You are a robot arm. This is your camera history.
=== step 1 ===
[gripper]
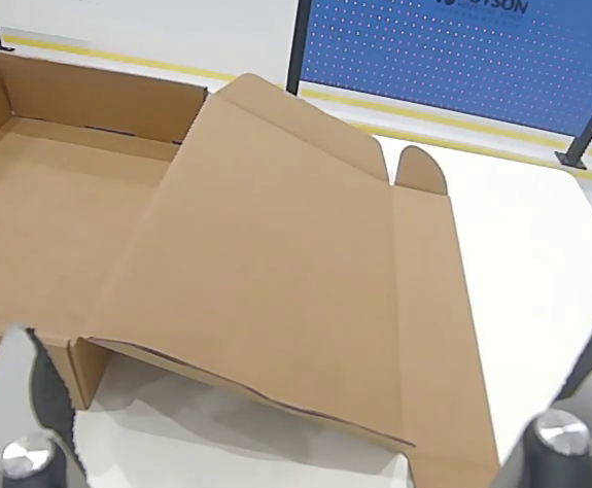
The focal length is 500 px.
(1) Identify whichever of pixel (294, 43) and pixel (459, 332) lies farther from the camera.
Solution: pixel (294, 43)
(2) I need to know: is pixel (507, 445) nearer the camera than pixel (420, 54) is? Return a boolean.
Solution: true
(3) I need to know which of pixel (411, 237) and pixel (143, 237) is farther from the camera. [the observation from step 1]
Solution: pixel (411, 237)
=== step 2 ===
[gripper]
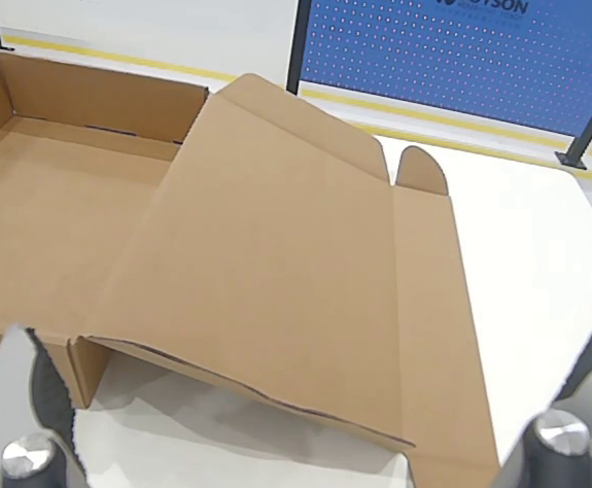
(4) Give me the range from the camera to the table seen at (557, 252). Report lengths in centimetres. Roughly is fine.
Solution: 49
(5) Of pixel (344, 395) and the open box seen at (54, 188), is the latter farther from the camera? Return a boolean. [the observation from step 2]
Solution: true
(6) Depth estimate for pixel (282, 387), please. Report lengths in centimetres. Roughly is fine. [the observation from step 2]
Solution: 28
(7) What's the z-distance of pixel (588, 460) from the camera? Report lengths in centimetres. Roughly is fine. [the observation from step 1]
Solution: 7
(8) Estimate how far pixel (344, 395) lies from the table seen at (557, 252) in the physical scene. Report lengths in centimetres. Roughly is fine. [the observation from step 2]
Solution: 31
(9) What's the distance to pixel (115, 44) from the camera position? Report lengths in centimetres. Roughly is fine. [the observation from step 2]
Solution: 249
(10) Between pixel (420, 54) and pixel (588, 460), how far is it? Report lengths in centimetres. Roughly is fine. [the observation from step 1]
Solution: 249
